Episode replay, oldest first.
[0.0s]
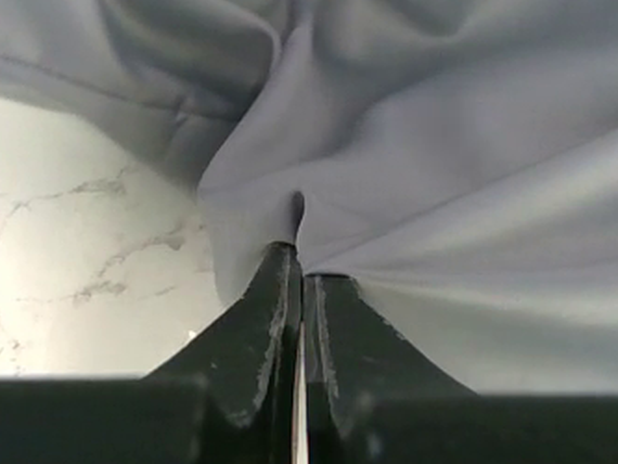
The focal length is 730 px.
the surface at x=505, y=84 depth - 25.1 centimeters.
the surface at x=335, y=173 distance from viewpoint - 23.6 centimeters.
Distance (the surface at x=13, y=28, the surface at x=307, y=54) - 9.5 centimeters.
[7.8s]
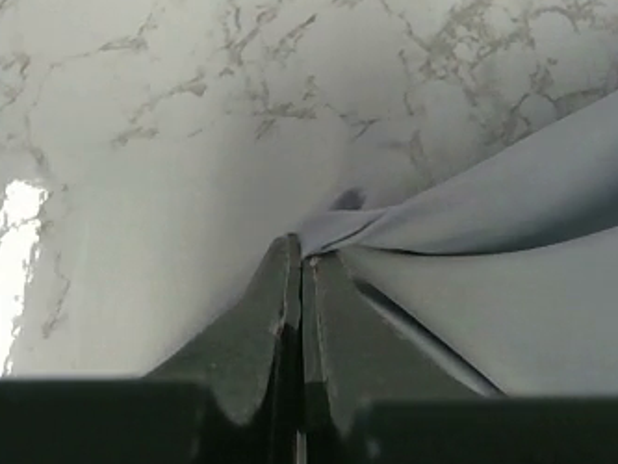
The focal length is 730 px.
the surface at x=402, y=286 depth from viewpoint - 26.5 centimeters.
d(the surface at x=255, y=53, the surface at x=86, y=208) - 8.5 centimeters.
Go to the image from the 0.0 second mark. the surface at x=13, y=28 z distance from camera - 22.0 centimeters.
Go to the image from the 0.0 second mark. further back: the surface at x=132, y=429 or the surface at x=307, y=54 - The surface at x=307, y=54.
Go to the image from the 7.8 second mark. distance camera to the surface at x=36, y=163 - 25.5 centimeters.
